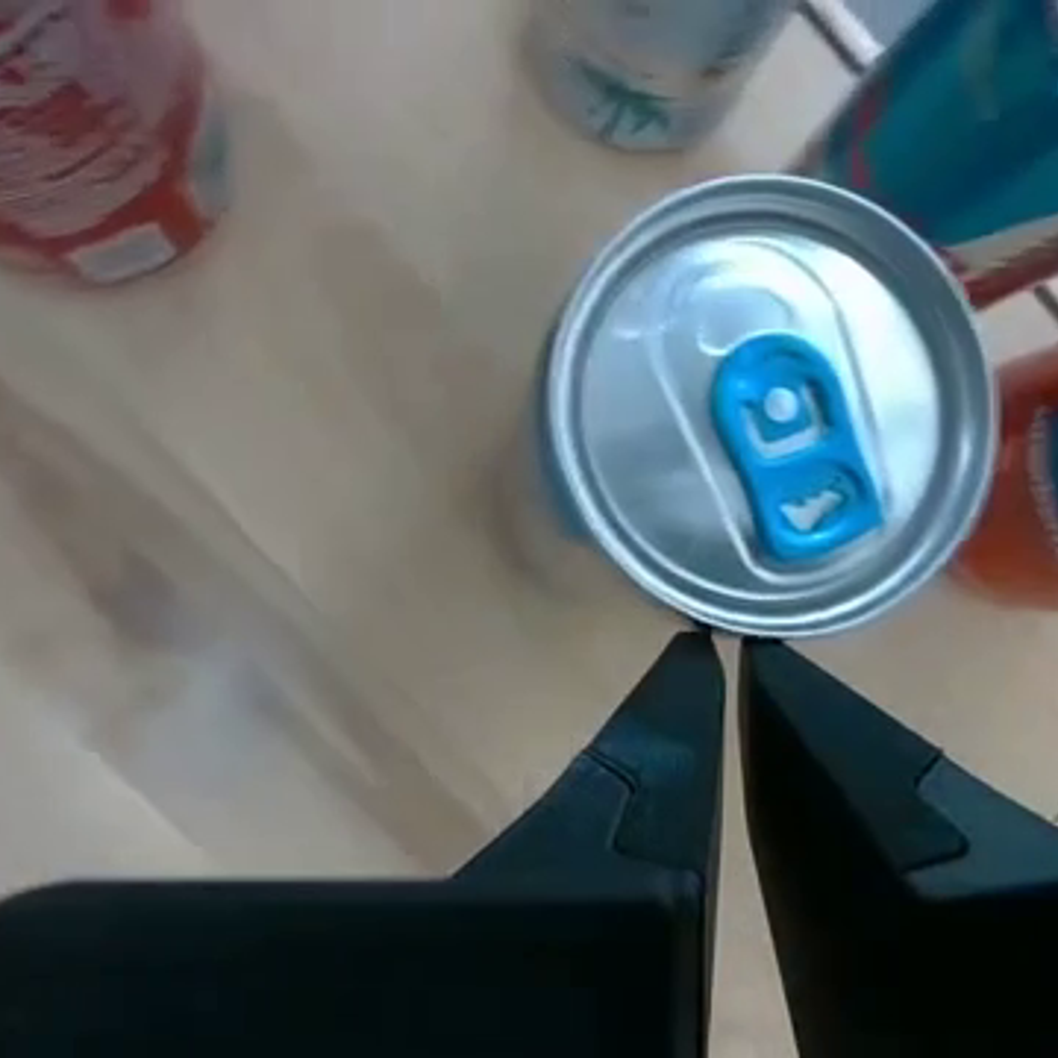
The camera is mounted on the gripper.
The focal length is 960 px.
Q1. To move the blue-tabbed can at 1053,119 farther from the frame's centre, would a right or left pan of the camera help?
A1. Left

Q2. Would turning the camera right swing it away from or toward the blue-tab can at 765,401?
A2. Toward

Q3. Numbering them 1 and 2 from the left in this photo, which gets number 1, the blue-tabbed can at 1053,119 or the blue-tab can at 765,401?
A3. The blue-tab can

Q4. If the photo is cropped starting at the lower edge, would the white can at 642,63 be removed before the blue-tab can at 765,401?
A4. No

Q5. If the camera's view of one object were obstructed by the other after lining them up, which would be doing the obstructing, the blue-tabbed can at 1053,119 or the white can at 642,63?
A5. The blue-tabbed can

